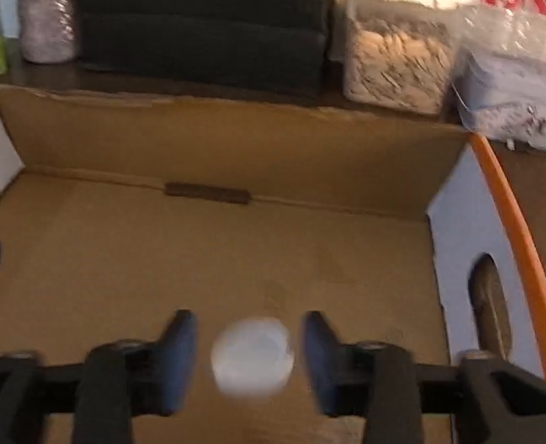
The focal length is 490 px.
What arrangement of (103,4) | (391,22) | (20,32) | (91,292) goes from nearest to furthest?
(91,292)
(391,22)
(103,4)
(20,32)

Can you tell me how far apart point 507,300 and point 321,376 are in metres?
0.133

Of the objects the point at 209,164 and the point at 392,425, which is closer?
the point at 392,425

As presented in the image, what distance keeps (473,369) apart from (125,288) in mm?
211

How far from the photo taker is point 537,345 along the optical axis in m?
0.166

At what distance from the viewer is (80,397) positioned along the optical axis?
0.073m

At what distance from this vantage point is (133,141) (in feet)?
1.010

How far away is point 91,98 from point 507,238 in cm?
25.4

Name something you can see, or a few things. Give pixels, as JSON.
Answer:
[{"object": "blurred white bottle cap", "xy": [253, 358]}]

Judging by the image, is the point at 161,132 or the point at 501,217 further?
the point at 161,132

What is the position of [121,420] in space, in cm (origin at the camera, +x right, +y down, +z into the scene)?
(-2.2, 3.0, 6.8)

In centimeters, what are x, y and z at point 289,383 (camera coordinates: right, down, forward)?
(0.8, 7.5, 22.2)

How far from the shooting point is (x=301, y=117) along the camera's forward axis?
0.935 ft

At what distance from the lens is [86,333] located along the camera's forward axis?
235 mm

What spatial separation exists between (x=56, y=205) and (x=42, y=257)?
0.049 meters

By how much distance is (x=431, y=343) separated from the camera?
0.793 ft

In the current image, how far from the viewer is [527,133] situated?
1.341ft

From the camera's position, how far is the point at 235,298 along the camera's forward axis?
260mm
